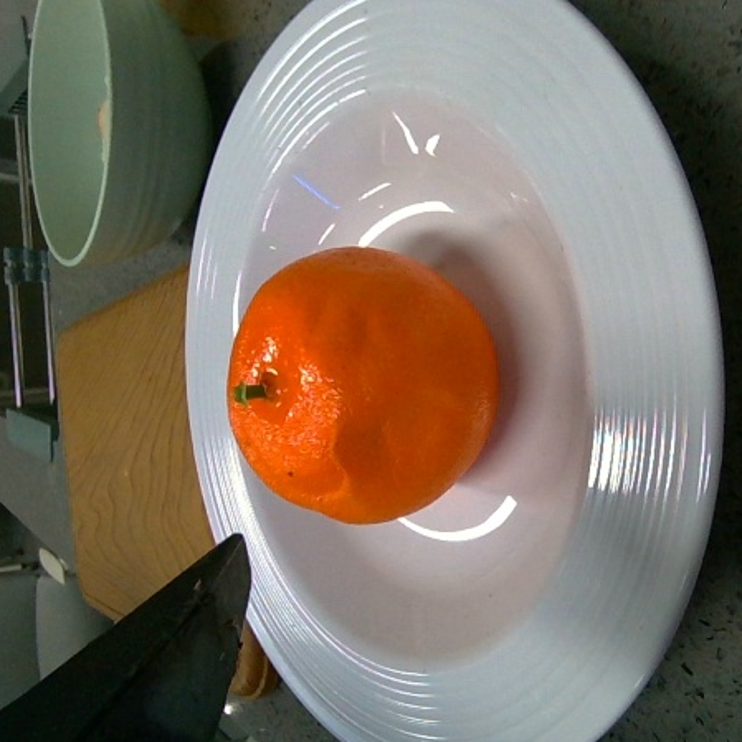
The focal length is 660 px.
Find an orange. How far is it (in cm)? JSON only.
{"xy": [364, 372], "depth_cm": 14.9}
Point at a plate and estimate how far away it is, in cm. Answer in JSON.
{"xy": [471, 637], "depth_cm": 17.4}
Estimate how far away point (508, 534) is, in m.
0.182
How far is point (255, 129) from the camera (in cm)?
21.6
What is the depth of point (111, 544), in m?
0.421
